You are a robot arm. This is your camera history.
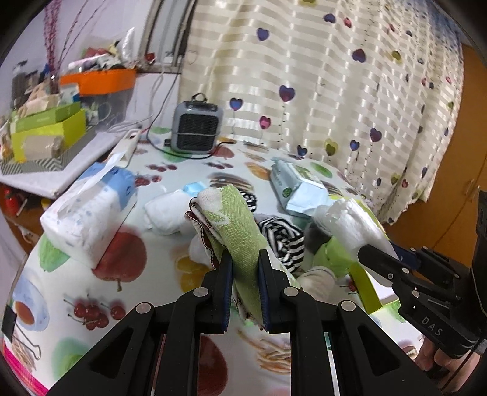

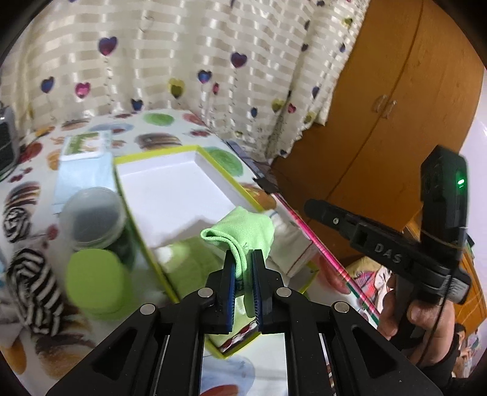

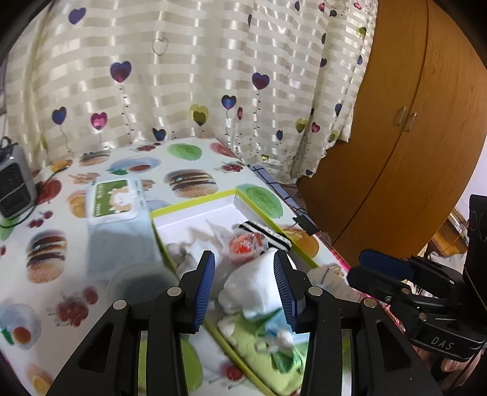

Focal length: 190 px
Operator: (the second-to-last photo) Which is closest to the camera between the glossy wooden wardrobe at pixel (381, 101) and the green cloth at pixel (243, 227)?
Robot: the green cloth
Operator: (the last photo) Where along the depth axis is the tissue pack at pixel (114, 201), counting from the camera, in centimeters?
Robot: 18.3cm
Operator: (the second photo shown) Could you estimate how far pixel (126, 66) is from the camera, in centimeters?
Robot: 33.9cm
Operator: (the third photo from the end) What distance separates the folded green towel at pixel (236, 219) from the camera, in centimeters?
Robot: 11.5cm
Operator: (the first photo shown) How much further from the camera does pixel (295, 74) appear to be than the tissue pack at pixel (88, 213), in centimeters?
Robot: 36.0cm
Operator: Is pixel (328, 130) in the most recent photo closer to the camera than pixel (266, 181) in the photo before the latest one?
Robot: no
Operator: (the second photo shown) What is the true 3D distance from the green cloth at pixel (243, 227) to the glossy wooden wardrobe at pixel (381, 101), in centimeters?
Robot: 87.8cm
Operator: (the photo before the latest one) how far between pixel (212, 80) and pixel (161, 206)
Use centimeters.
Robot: 49.9cm
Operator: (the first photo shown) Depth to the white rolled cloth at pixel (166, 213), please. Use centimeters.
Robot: 21.7cm
